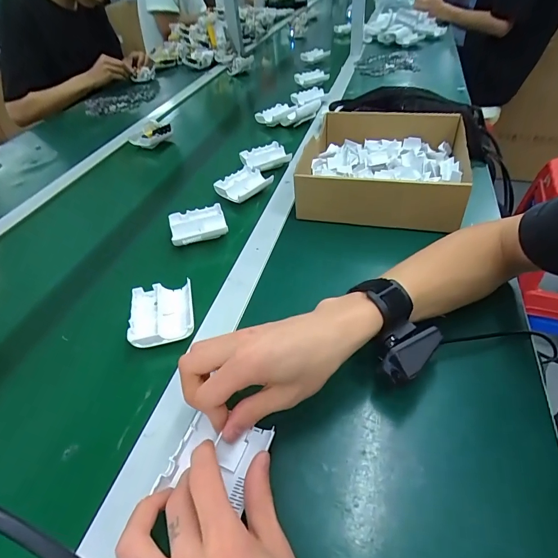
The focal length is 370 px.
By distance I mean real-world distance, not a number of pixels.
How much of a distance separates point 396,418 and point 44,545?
26.7cm

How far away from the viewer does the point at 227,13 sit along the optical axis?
124.6 centimetres

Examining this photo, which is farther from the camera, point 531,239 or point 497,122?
point 497,122

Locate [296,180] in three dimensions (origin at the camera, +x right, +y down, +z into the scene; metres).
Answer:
(0.024, -0.132, 0.494)

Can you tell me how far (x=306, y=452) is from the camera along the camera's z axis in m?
0.303

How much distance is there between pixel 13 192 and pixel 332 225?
0.645 metres

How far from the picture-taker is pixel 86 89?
3.518 feet

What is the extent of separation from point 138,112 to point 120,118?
0.053 m

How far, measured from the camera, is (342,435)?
312 millimetres

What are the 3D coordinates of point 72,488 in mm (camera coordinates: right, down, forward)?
(-170, 172, 303)

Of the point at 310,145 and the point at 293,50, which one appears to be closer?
the point at 310,145

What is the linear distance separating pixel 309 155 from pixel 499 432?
1.464ft

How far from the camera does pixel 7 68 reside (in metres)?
1.004

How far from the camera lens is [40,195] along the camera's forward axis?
2.084 ft

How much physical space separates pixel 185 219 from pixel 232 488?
37.5 centimetres

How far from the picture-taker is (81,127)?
107.7 centimetres

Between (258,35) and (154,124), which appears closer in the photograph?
(154,124)

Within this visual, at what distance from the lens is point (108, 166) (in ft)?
2.723

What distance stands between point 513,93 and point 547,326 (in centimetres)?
90.1

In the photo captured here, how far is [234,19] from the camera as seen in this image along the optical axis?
49.20 inches

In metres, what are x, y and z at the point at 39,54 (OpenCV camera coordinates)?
(-0.655, -0.615, 1.007)

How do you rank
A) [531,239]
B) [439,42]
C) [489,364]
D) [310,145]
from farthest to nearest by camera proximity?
[439,42], [310,145], [489,364], [531,239]

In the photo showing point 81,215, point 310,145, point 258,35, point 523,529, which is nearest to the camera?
point 523,529
